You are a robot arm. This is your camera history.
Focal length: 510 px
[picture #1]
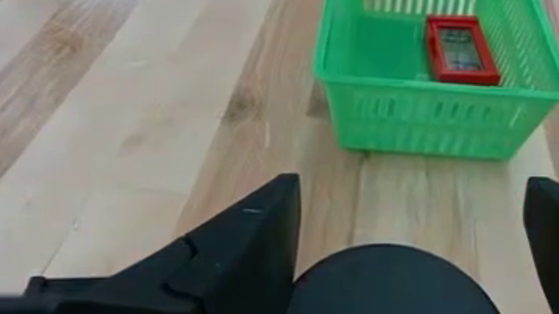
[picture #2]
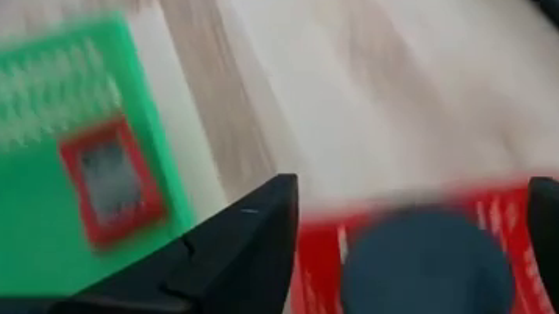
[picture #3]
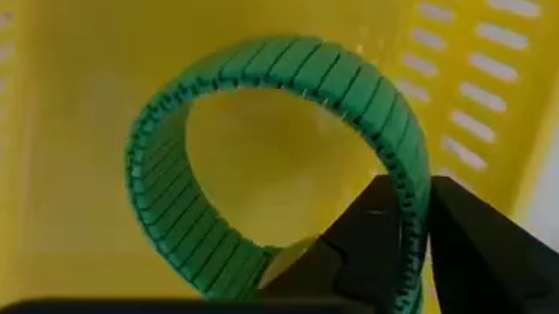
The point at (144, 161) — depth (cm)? around 10.6cm
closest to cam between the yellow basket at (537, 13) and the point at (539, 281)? the point at (539, 281)
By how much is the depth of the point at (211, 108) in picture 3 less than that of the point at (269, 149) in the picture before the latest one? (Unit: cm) 14.3cm
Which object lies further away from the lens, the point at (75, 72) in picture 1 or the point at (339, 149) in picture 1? the point at (75, 72) in picture 1
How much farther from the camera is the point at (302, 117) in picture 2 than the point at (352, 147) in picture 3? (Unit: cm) 13.9cm
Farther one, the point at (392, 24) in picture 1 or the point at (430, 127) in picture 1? the point at (392, 24) in picture 1
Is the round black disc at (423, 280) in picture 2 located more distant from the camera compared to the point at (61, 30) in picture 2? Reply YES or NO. NO
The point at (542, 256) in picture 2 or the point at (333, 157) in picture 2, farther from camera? the point at (333, 157) in picture 2
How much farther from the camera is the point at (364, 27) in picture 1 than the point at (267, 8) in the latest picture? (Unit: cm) 20.2cm
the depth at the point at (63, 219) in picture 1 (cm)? around 24.2cm
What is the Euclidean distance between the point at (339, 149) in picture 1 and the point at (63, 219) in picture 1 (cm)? around 12.8cm
